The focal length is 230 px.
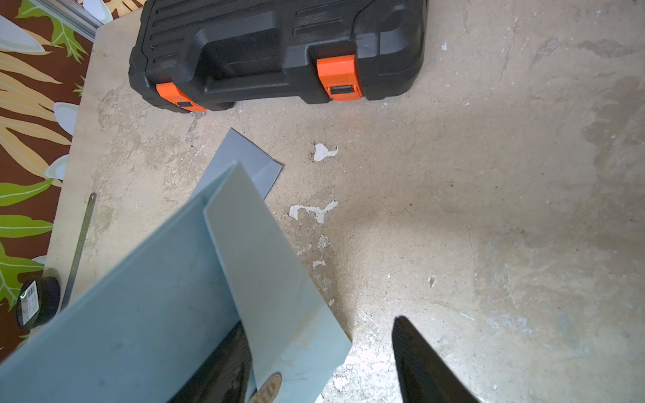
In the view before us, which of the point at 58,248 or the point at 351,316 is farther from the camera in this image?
the point at 58,248

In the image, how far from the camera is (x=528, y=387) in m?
0.175

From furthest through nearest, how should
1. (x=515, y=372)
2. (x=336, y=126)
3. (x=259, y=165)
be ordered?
1. (x=259, y=165)
2. (x=336, y=126)
3. (x=515, y=372)

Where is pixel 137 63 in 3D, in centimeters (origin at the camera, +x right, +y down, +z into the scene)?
(-23.5, -16.5, 29.0)

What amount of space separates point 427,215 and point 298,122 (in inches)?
7.17

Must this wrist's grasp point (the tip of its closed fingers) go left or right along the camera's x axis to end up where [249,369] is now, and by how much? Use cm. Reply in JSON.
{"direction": "left", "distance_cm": 3.0}

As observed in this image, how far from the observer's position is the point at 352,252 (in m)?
0.238

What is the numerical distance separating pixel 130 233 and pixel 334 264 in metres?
0.343

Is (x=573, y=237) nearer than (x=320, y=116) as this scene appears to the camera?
Yes

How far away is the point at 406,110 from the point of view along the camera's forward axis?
0.792 ft

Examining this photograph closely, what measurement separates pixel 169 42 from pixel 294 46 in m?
0.180

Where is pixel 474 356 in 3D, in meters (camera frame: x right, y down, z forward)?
(0.129, 0.122, 0.190)

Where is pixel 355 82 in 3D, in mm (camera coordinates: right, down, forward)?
(34, -107, 218)

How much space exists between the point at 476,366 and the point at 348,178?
192 mm

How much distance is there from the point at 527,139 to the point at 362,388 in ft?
0.853

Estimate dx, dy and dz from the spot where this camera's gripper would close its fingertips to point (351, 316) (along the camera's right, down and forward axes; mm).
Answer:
(31, 58, 133)

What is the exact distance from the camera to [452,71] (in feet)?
0.760

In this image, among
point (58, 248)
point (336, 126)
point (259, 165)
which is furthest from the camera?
point (58, 248)

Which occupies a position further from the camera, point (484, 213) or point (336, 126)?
point (336, 126)

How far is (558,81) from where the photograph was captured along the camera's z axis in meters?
0.200

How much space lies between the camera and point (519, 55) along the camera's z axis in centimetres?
21.3

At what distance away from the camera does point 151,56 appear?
28.2 centimetres

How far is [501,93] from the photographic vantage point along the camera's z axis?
0.213m

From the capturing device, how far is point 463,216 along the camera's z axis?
206 millimetres

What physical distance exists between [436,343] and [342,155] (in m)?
0.192

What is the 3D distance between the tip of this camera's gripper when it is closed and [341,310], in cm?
14.9

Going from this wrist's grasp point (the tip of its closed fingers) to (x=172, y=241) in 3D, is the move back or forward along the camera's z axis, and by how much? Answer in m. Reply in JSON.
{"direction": "back", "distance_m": 0.031}
